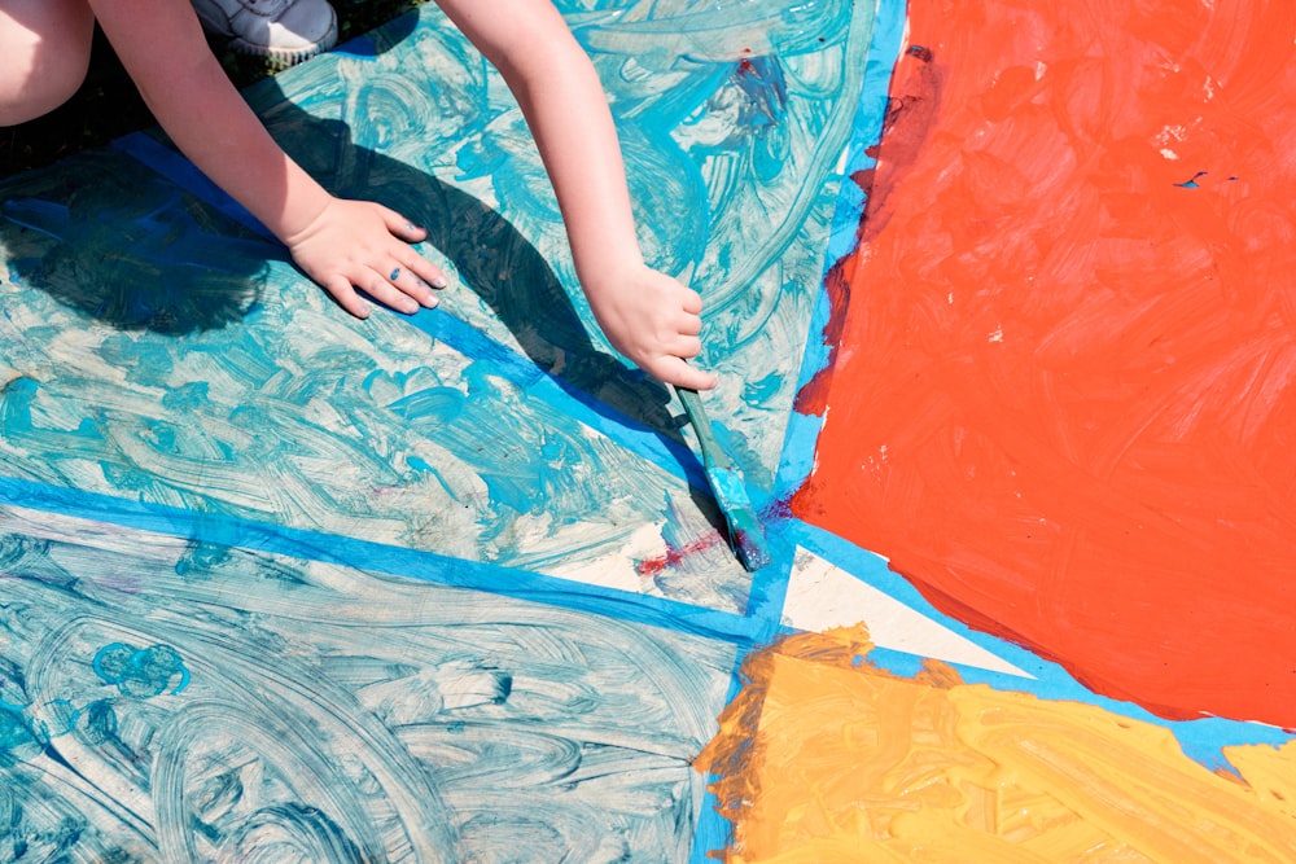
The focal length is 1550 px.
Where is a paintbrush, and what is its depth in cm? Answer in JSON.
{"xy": [727, 487], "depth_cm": 119.1}
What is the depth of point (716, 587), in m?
1.19
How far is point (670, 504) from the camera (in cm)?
122.0
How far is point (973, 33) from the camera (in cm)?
146.3
